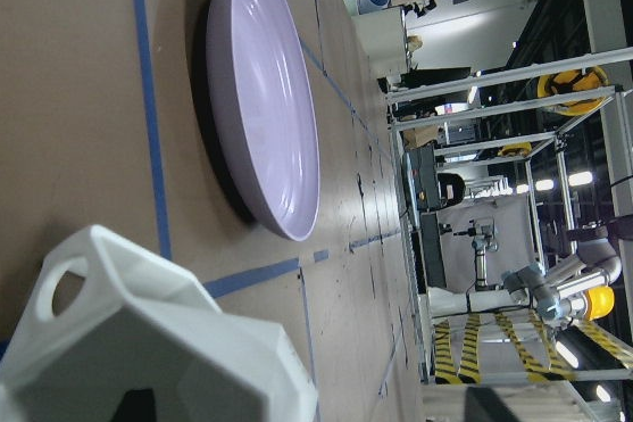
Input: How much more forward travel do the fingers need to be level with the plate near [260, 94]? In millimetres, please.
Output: The plate near [260, 94] is 252 millimetres ahead.
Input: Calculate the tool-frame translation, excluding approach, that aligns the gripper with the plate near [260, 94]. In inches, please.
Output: The alignment correction needed for the plate near [260, 94] in the end effector's frame is 0.8 inches to the left and 4.6 inches up.
